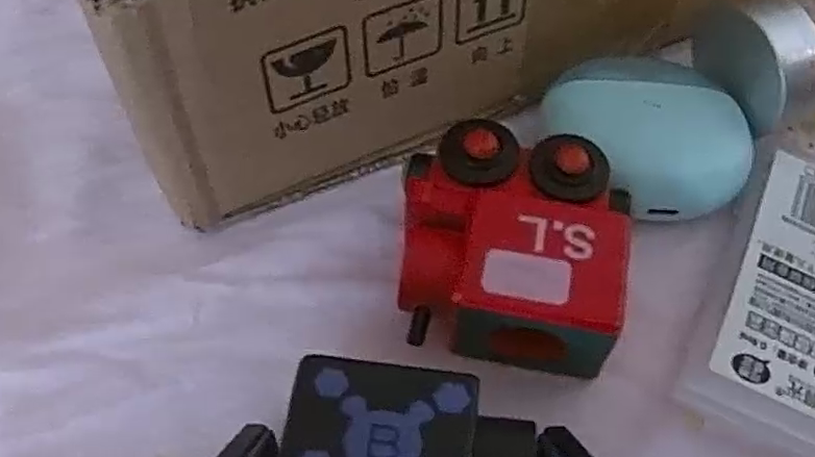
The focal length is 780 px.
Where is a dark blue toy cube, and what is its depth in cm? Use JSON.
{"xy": [378, 435], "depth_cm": 13.5}
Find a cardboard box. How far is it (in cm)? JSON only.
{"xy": [269, 74], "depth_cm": 16.2}
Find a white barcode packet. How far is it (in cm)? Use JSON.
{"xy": [801, 351], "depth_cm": 16.5}
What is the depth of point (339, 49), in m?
0.17
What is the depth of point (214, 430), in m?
0.17
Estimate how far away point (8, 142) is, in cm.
21.1
